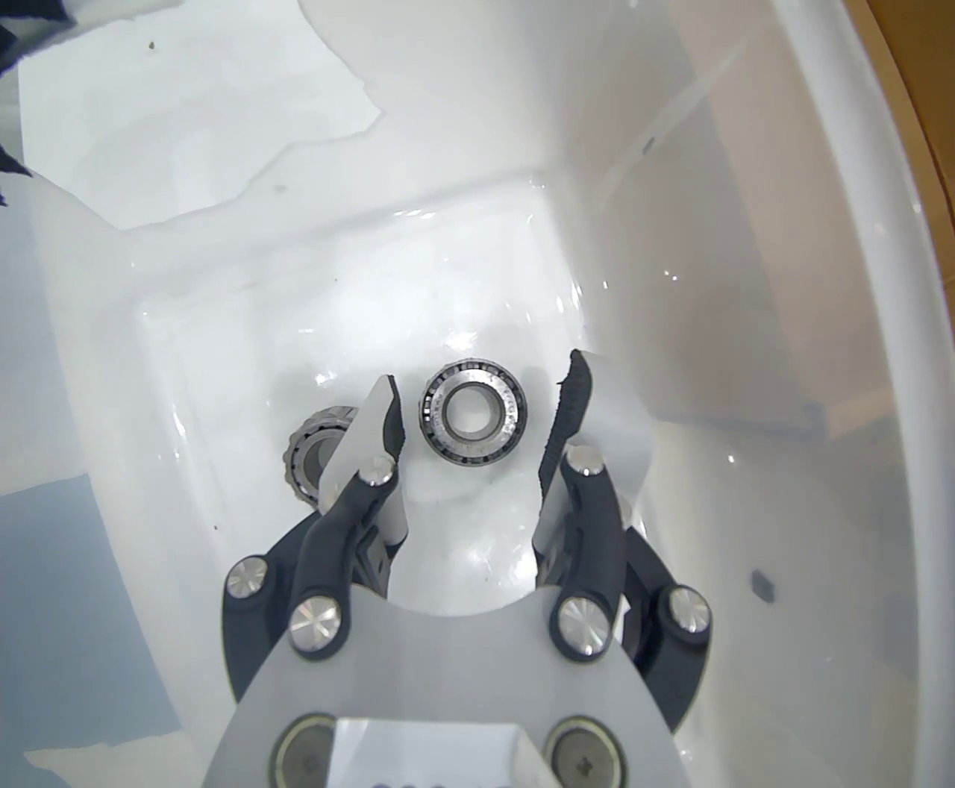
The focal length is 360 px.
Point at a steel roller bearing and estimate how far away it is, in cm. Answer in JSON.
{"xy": [473, 419], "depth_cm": 13.9}
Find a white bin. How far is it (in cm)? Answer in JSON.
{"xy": [820, 224], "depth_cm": 5.5}
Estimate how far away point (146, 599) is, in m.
0.137
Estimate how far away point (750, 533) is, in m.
0.093
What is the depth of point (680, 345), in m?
0.100
